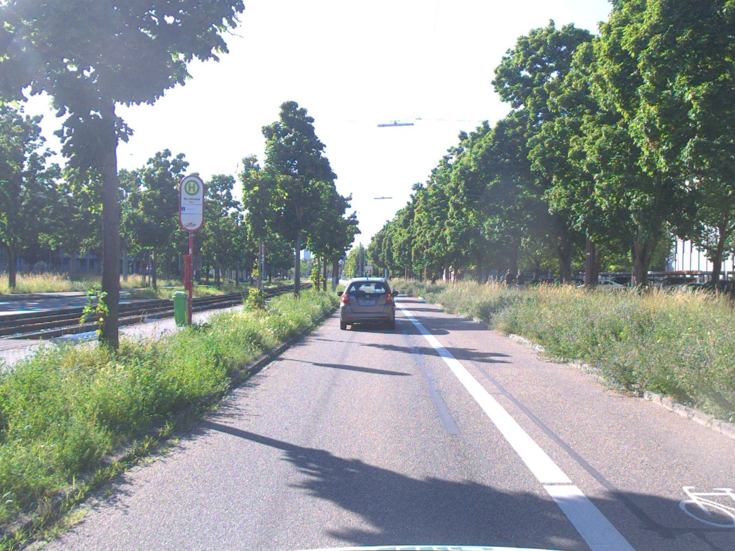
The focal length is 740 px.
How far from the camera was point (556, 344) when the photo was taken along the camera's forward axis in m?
13.7

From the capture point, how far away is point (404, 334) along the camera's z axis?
66.5ft

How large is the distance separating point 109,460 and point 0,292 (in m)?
53.5

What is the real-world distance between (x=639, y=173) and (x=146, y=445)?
25.4 m

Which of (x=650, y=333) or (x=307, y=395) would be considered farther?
(x=650, y=333)

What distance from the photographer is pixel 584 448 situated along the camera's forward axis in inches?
267

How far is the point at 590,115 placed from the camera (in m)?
30.2

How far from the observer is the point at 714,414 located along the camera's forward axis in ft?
25.4

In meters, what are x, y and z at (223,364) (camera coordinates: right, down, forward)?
(-2.05, 1.22, 10.69)

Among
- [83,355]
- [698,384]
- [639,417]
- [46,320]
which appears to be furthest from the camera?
[46,320]

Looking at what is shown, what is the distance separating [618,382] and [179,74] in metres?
7.09

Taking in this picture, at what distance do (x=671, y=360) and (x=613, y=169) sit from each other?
2206 centimetres

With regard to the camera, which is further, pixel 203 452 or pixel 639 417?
pixel 639 417

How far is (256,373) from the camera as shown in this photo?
39.5 ft

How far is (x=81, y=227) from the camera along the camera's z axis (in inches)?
2704

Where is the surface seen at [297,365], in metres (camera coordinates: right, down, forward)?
(-1.24, 1.51, 13.19)

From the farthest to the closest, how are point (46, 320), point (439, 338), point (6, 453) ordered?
point (46, 320) > point (439, 338) > point (6, 453)

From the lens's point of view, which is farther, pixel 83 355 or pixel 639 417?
pixel 83 355

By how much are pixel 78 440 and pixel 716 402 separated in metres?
6.08

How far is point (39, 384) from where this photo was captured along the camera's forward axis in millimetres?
7187

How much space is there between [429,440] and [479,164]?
35389mm

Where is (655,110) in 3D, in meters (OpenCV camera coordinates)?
(7.03, -3.85, 17.84)

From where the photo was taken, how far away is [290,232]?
30993 millimetres
